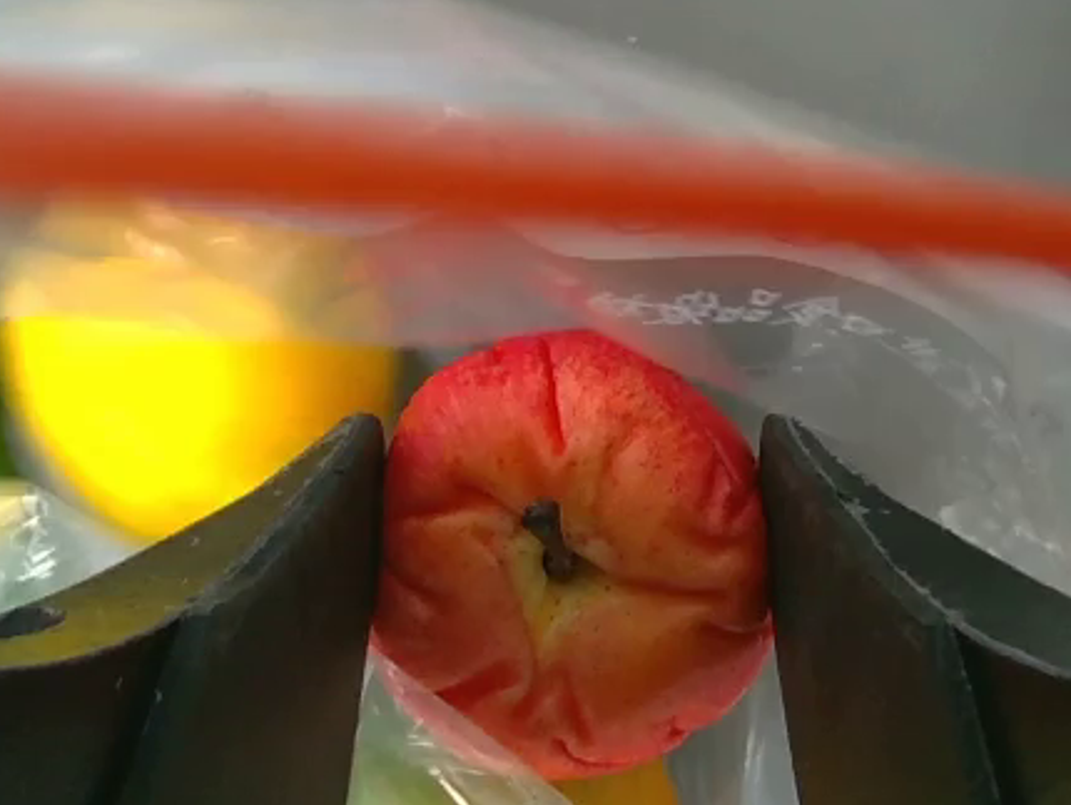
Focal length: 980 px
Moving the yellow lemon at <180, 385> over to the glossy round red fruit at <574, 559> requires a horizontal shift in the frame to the right.
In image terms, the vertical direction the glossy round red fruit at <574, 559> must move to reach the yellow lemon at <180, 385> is up.
